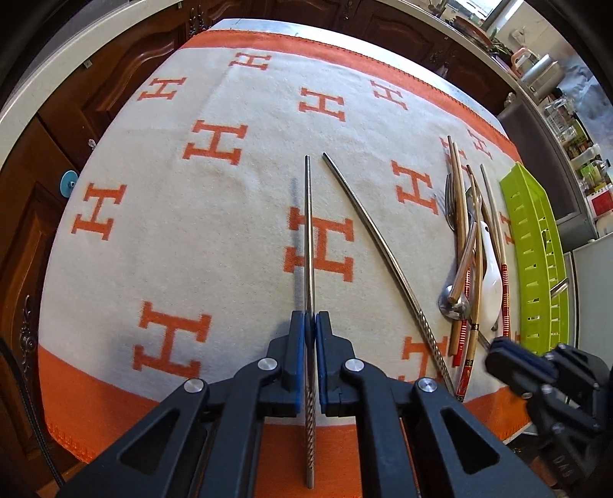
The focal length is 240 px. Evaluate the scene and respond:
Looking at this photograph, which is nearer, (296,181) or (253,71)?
(296,181)

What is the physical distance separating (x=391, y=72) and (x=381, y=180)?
0.242 metres

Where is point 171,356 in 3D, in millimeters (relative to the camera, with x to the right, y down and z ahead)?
(-80, 57, 116)

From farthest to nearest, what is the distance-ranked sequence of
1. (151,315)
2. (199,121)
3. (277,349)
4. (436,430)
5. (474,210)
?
1. (474,210)
2. (199,121)
3. (151,315)
4. (277,349)
5. (436,430)

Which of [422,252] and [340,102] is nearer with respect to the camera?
[422,252]

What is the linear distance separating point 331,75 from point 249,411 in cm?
31.3

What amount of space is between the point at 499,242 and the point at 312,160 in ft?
0.733

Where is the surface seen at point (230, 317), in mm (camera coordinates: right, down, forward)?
(-44, 34, 131)

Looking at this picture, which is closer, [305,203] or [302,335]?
[302,335]

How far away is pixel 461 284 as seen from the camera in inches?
6.14

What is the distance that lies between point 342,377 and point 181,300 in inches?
4.07

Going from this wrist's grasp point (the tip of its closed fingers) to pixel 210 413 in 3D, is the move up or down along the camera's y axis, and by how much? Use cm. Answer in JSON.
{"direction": "down", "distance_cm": 1.7}

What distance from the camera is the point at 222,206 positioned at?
0.484ft

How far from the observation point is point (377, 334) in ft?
0.484

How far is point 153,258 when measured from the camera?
129mm

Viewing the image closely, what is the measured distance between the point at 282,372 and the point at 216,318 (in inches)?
2.68

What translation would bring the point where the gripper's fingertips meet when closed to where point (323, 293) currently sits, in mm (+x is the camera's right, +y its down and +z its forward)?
(12, -14, 16)

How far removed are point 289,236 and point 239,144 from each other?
86 mm

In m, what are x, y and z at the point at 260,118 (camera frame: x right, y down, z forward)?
(-0.038, -0.122, 0.175)

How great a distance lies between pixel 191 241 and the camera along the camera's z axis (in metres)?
0.137

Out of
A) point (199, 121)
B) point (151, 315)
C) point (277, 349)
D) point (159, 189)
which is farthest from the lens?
point (199, 121)

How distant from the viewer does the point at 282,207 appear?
0.156 m

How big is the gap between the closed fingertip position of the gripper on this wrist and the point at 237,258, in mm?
56

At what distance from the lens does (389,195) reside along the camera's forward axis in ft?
0.592

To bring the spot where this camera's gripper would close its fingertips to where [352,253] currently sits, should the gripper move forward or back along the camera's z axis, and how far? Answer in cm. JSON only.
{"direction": "forward", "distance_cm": 2.8}

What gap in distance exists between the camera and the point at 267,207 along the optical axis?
15.4 centimetres

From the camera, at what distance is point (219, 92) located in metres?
0.176
